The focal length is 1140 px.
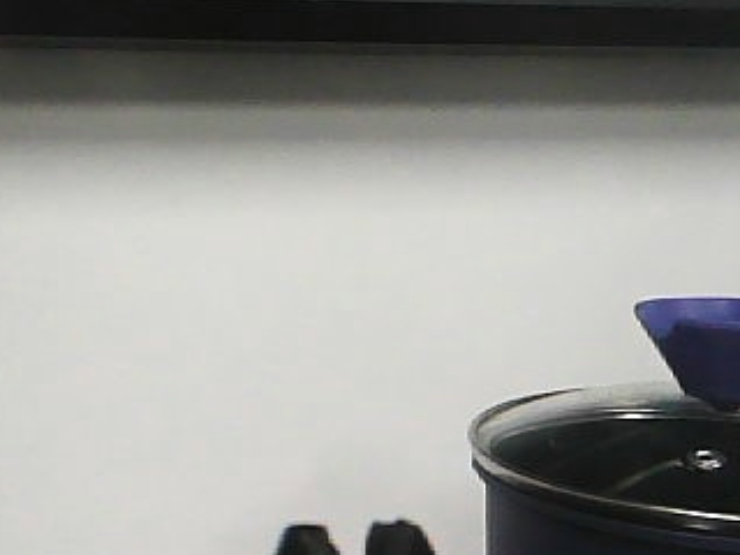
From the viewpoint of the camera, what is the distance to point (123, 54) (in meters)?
0.56

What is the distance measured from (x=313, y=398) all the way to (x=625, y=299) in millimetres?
190

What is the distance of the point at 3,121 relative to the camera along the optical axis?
547 mm

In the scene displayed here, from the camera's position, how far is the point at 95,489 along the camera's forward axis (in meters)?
0.58

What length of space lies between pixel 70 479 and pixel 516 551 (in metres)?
0.30

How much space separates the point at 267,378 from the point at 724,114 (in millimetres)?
303

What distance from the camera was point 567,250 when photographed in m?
0.64

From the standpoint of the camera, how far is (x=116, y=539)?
587 mm

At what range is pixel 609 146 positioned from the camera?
0.64 metres

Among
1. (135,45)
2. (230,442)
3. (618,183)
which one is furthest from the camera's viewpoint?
(618,183)

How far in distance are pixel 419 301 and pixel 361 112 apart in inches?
4.20

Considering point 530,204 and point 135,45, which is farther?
point 530,204

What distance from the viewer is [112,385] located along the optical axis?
57.6 centimetres

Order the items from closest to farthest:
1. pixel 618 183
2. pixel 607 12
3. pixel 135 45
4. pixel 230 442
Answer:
pixel 135 45 < pixel 607 12 < pixel 230 442 < pixel 618 183

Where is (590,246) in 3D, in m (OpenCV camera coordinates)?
(0.124, -0.018, 0.644)

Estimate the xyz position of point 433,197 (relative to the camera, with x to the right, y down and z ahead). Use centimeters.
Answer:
(3.4, -4.3, 61.4)

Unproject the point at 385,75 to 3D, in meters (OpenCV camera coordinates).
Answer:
(0.008, -0.107, 0.600)

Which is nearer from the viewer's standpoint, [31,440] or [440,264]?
[31,440]

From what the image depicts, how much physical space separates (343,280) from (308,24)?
0.479ft

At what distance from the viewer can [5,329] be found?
0.56 meters

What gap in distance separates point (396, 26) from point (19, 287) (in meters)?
0.22

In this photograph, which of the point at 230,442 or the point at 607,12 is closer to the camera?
the point at 607,12

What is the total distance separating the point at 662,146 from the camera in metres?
0.65
